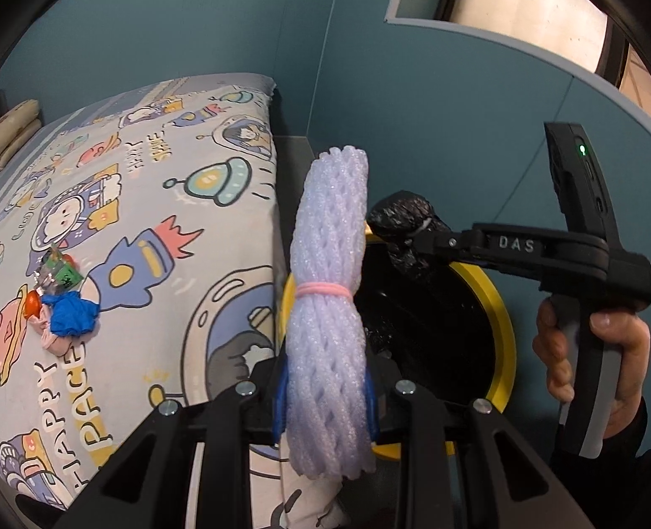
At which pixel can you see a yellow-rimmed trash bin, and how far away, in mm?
[501, 321], 258 mm

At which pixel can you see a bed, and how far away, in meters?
[164, 225], 0.340 meters

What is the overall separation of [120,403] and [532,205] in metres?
0.586

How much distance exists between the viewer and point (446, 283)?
1.085ft

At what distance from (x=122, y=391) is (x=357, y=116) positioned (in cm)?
102.8

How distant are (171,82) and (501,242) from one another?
1.661 metres

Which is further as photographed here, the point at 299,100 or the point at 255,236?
the point at 299,100

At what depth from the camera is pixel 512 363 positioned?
220 millimetres

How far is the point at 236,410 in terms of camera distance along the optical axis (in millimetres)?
63

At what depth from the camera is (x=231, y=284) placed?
29.9cm

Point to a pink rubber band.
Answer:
(323, 290)

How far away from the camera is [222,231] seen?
0.350 meters

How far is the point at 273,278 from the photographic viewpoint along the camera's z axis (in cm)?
32.6

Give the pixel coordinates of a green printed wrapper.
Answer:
[62, 275]

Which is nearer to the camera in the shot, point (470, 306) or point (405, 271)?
point (405, 271)

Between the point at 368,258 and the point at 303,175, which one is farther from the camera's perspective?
the point at 303,175

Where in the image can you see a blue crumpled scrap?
(72, 320)

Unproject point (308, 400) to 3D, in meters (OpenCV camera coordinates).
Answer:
(-0.005, 0.043, 0.074)

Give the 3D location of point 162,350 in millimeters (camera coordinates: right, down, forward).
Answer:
(-176, 91, 227)

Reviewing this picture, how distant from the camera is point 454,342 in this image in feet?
1.087

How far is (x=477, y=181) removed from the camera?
39.3cm

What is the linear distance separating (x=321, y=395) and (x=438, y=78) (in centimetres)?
63.4
